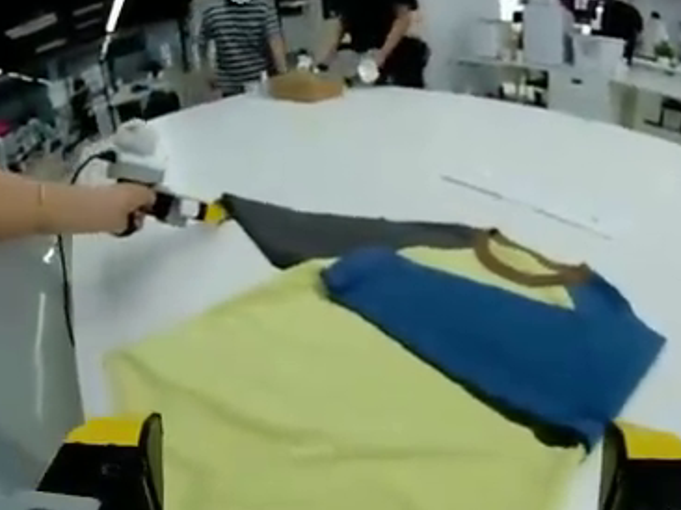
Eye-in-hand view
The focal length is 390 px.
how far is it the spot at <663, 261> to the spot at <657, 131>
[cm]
456.4cm
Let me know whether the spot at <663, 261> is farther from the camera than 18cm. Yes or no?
yes
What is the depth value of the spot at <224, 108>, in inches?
60.0in
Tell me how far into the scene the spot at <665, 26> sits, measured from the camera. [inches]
149.0in
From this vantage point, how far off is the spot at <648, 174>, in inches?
21.7in
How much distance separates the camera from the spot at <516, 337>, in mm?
299mm
